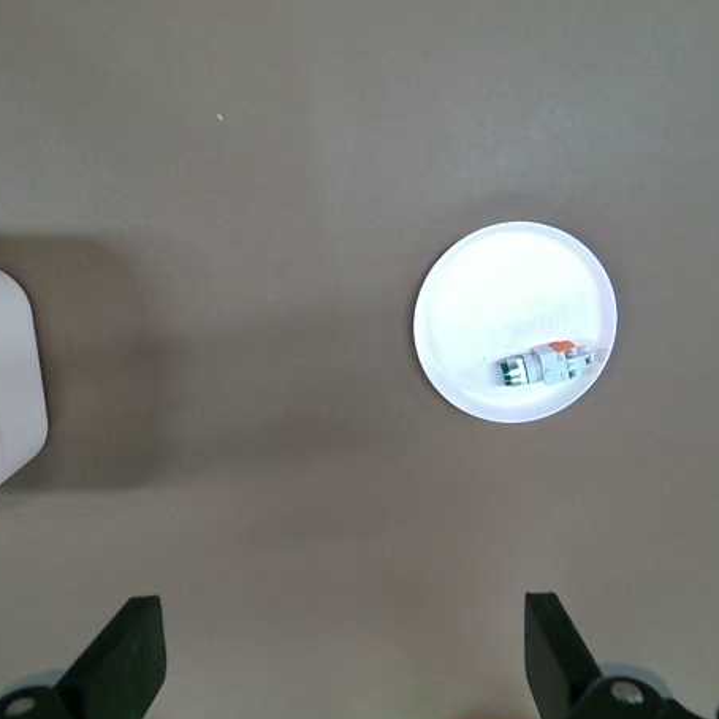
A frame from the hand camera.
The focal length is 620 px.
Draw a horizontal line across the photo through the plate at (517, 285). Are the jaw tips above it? no
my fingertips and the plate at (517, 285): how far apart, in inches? 17.6 in
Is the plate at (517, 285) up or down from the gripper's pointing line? up
